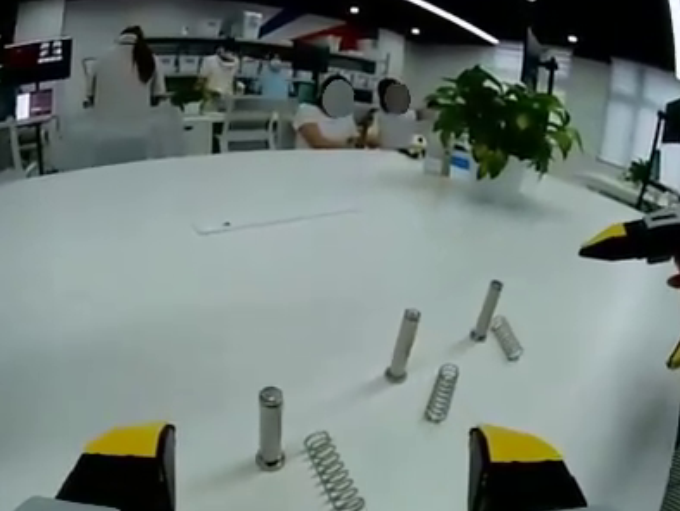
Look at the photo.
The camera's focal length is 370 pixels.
Question: Say how far the point at x=306, y=132 is from the point at x=199, y=171.
A: 141.2 cm
B: 267.9 cm
Answer: A

Question: Distance from camera to the point at x=199, y=171 minus distance to the point at x=366, y=415: what is it?
A: 60.2 cm
B: 42.8 cm
C: 84.5 cm
D: 118.8 cm
Answer: A

Question: How much more distant than the point at x=306, y=132 is the point at x=456, y=66?
A: 380.2 cm
B: 700.3 cm
C: 1290.0 cm
Answer: A

Question: Which is nearer to us in this shot, the point at x=497, y=254 or the point at x=340, y=168?
A: the point at x=497, y=254
B: the point at x=340, y=168
Answer: A

Question: what depth is the point at x=384, y=235 at
A: 28.2 cm
B: 54.4 cm
C: 14.7 cm
Answer: B

